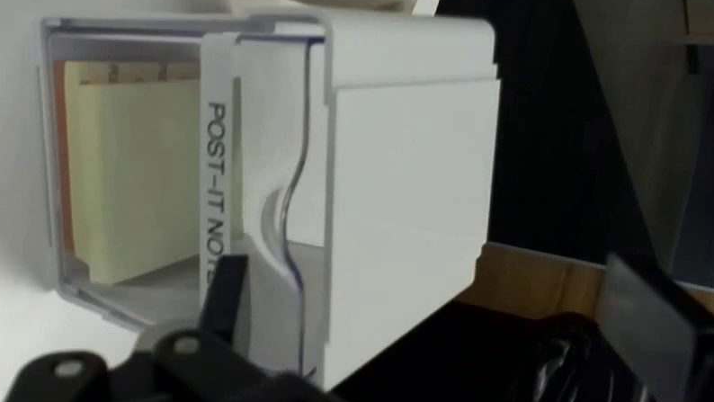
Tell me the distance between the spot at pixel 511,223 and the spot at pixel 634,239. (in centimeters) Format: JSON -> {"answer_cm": 298.2}
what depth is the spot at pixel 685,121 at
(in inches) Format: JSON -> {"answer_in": 235.3}
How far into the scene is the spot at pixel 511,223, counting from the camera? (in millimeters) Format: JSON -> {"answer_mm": 3021}
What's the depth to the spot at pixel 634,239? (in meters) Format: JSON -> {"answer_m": 5.557}
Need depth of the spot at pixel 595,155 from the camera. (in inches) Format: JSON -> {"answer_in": 162.8}
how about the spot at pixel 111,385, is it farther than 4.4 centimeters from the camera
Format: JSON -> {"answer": true}
